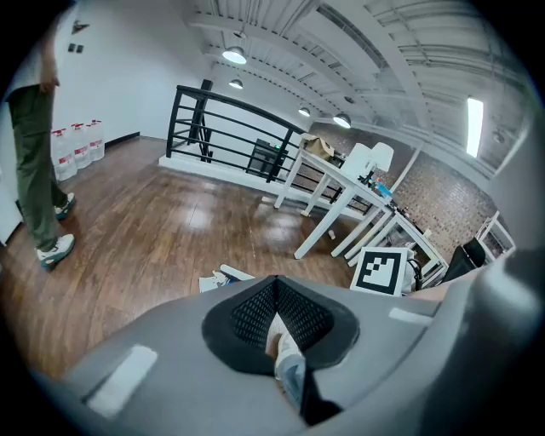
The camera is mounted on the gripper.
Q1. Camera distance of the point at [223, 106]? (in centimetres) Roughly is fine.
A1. It's roughly 381 centimetres from the lens.

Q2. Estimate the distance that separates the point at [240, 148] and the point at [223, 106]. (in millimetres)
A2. Around 1815 millimetres.

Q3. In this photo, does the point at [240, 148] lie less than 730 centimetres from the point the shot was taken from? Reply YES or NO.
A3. YES

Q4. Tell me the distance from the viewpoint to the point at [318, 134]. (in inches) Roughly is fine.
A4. Roughly 212 inches from the viewpoint.

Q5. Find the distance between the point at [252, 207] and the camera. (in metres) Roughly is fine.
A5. Looks like 1.40 metres.

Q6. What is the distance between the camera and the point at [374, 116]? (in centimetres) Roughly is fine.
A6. The depth is 285 centimetres.

